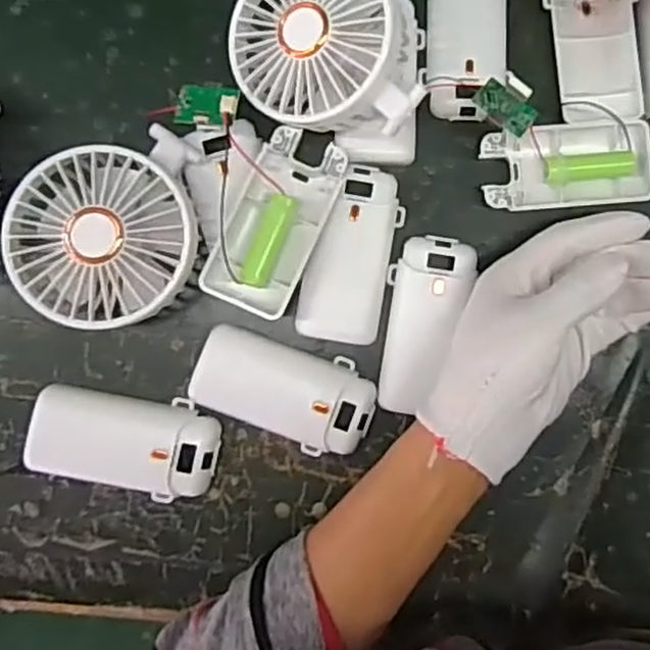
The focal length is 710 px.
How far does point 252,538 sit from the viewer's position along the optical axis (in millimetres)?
400

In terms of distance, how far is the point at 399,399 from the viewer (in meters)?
0.377

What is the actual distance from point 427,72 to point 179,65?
0.447 ft

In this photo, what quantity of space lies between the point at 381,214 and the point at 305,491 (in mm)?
152

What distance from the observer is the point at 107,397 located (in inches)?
15.73

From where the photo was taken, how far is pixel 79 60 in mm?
390

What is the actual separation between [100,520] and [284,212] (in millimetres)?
188

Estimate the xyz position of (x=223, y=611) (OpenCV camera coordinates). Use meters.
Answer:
(-0.044, 0.130, 0.358)

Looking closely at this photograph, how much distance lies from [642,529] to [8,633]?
3.454ft

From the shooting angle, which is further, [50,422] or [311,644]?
[50,422]

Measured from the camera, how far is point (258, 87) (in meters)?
0.345

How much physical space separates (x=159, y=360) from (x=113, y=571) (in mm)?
111

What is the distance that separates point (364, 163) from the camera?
373mm

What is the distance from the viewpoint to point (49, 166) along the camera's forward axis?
35.3 centimetres

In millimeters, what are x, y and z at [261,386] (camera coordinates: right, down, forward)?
(-31, 30, 392)

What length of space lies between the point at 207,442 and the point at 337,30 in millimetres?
218

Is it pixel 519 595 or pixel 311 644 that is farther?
pixel 519 595

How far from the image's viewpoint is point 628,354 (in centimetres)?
37.8

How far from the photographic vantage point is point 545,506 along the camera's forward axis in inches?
15.18

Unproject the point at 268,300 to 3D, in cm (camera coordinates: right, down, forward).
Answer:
(-2.6, -1.5, 36.6)
